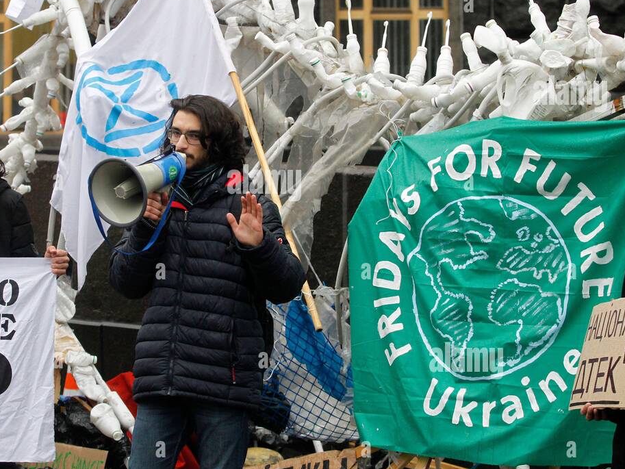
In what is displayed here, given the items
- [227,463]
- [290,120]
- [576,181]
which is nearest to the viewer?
[227,463]

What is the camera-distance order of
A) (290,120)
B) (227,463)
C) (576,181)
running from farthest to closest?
(290,120), (576,181), (227,463)

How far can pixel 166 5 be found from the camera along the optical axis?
6.31 metres

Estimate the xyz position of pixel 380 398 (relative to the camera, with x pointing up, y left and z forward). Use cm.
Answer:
(-73, -30, 578)

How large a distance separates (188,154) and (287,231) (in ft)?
5.00

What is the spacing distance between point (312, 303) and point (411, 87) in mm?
1215

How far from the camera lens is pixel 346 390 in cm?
617

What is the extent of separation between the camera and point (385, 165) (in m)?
5.99

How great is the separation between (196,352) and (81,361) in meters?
2.07

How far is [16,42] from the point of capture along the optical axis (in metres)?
10.8

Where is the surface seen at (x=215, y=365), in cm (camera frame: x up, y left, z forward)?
(-49, 36, 477)

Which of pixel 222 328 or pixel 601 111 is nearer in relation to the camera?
pixel 222 328

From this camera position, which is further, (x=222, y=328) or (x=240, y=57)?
(x=240, y=57)

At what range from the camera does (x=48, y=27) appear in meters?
10.9

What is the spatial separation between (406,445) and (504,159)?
133 cm

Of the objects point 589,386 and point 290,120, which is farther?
point 290,120

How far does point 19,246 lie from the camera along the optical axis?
19.1 feet

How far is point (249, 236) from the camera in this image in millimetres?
4726

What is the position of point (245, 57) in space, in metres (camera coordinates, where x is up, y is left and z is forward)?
(0.93, 0.35, 6.81)

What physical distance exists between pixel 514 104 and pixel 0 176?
7.75ft

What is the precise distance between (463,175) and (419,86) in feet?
2.22

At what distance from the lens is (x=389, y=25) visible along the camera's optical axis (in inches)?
420

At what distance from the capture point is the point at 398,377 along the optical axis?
5.72m
